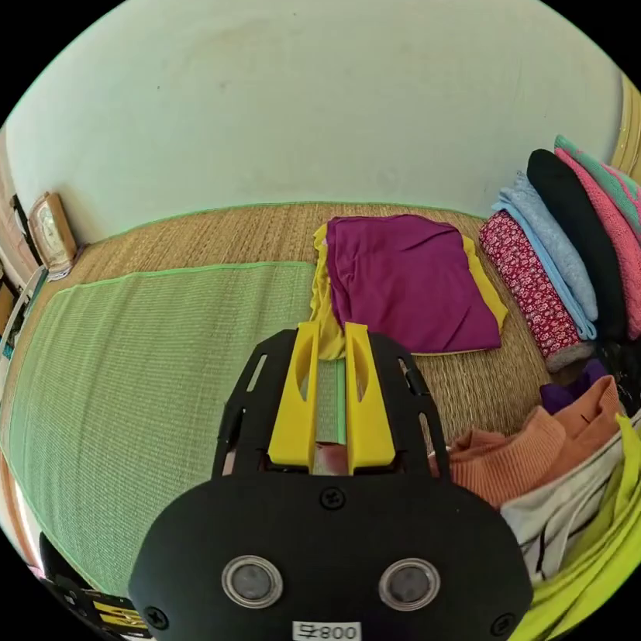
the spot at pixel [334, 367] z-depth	0.28 meters
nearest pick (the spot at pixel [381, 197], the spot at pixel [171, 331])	the spot at pixel [171, 331]
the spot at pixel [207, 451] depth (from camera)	0.22 meters
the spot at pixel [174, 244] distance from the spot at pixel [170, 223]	0.14 meters
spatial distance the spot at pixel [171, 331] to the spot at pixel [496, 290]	0.61 meters
